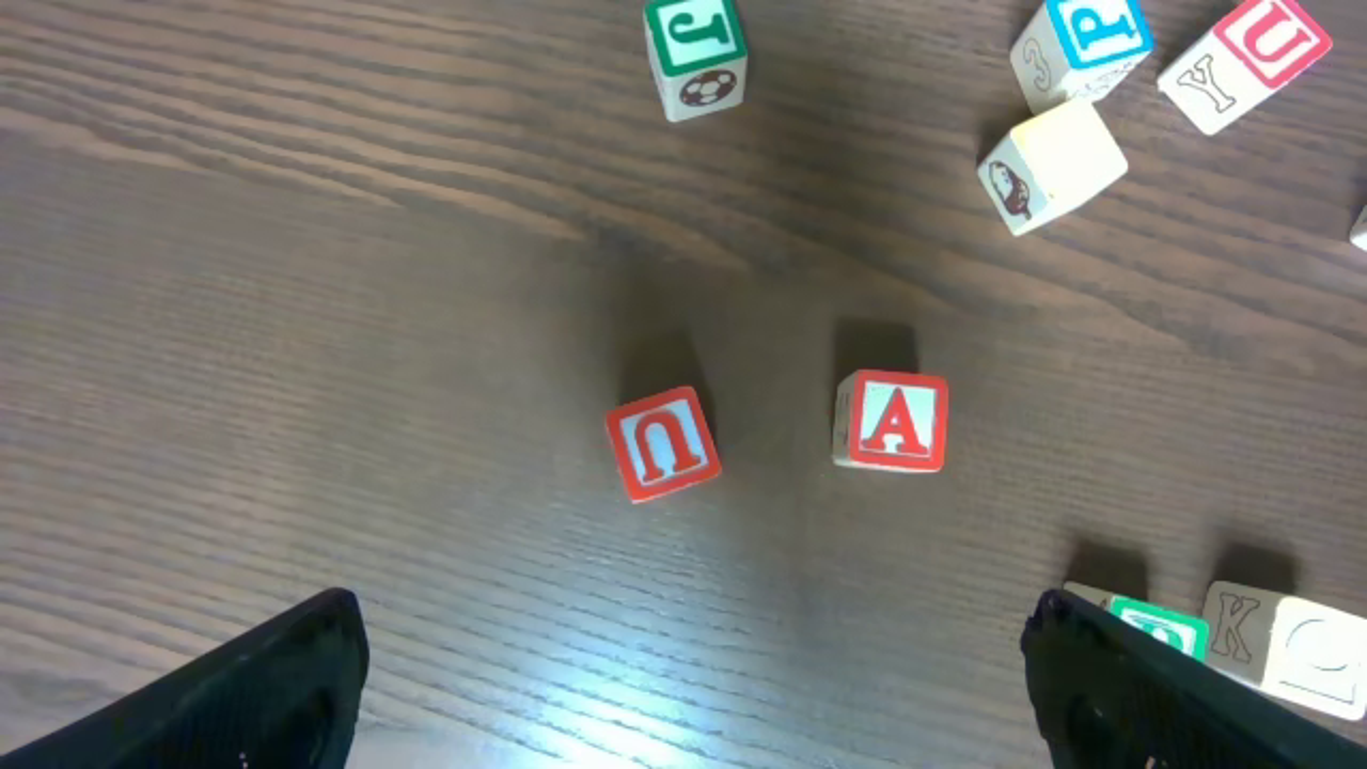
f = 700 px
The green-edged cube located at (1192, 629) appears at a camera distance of 21 cm.
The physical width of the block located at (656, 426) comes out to 3 cm.
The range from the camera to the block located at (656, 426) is 22 cm.
